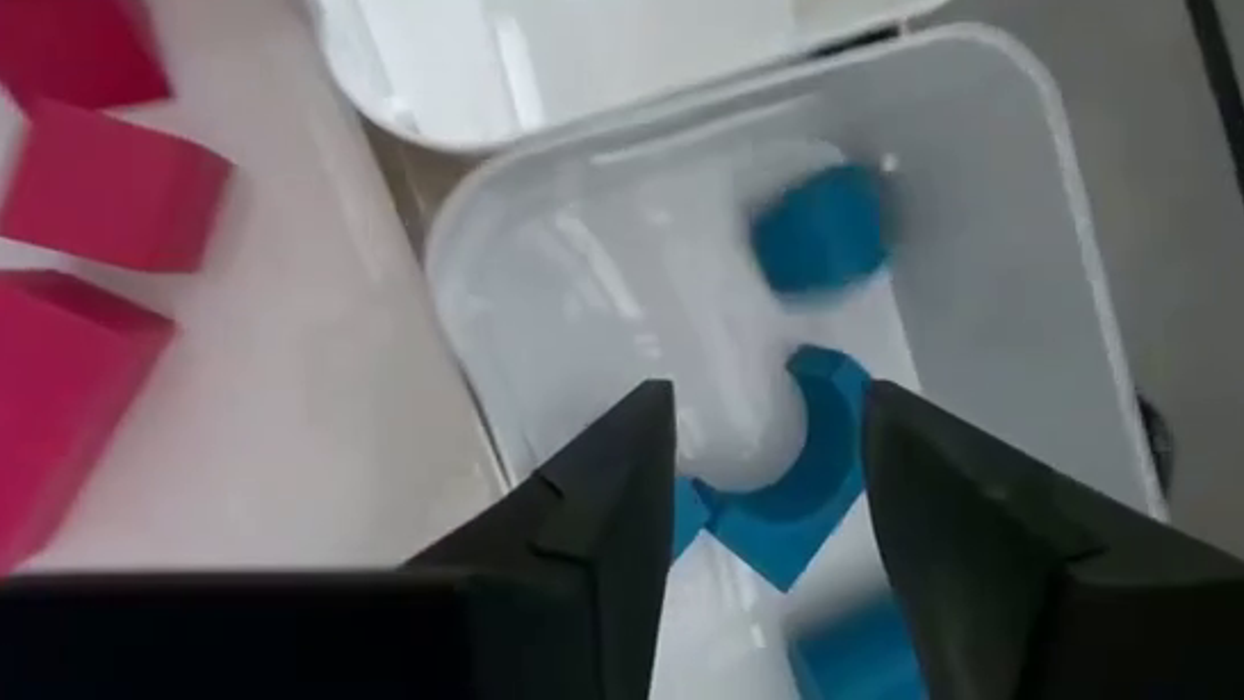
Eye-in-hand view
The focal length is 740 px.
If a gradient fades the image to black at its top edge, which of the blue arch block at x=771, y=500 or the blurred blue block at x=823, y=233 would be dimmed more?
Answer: the blurred blue block
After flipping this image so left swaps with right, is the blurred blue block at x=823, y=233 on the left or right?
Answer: left
